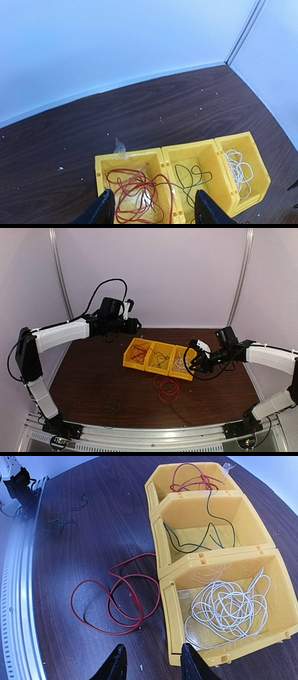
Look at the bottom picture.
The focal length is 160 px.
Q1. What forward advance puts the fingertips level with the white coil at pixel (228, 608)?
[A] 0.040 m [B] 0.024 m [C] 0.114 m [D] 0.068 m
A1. C

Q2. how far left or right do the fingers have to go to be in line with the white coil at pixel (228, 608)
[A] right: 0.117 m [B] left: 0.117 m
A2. A

